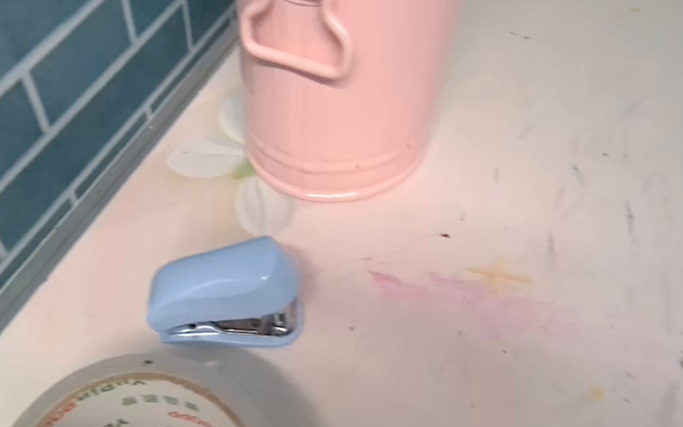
Q: Is pixel (548, 90) in front of pixel (263, 294), as seen from the camera? Write 1 for yes and 0 for no.
A: 0
Q: Now determine: pixel (446, 34) or pixel (476, 412), which is farther from the camera?
A: pixel (446, 34)
Q: Camera distance of pixel (258, 381)?
A: around 19.9 cm
Q: How far from the camera would you say pixel (154, 390) is?
A: around 16.0 cm
Q: From the viewpoint of this shot, is pixel (677, 67) under 60 cm away? Write 1 for yes and 0 for no.
A: 1
Q: I need the actual distance from pixel (258, 381) to pixel (154, 390), not the on-screen one.
A: around 4.9 cm
Q: Give an estimate of the distance between pixel (263, 294) and pixel (476, 412).
A: around 8.5 cm
